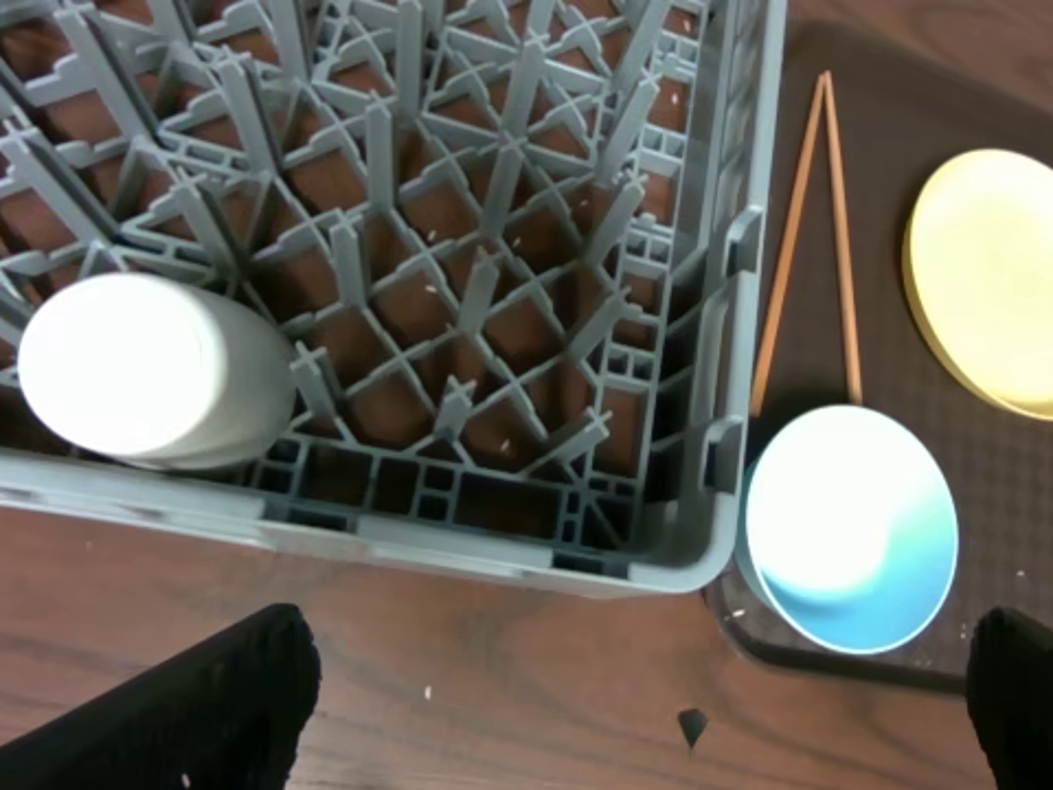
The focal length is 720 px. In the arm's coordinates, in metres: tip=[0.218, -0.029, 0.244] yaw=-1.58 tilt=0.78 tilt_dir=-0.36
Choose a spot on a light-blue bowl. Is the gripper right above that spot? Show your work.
Light-blue bowl: pixel (850, 518)
Spot straight below the gripper: (452, 602)
Offset right in the picture ~ 0.209 m
Offset up in the picture ~ 0.046 m
Picture right, in the arm's axes = (cos(yaw), sin(yaw)) = (cos(-1.58), sin(-1.58)) = (-0.009, -1.000)
Picture up, in the arm's axes = (-sin(yaw), cos(yaw)) = (1.000, -0.009)
Move = offset right * picture right + offset up * picture up = 0.209 * (-0.009, -1.000) + 0.046 * (1.000, -0.009) = (0.044, -0.209) m
New position = tip + move = (0.218, -0.029) + (0.044, -0.209) = (0.262, -0.238) m
Length of the move = sqrt(0.044**2 + (-0.209)**2) = 0.214 m
Lined up (within 0.02 m)? 0.214 >= 0.02, so no
